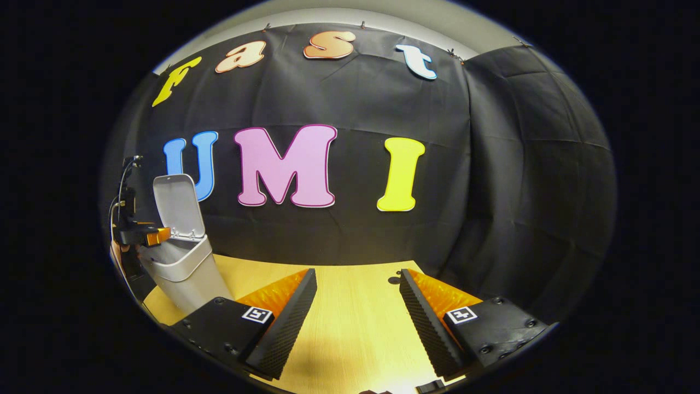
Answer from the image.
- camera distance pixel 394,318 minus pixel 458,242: -331 mm
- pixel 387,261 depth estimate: 742 mm
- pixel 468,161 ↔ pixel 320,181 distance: 682 mm
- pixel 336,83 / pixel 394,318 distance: 921 mm
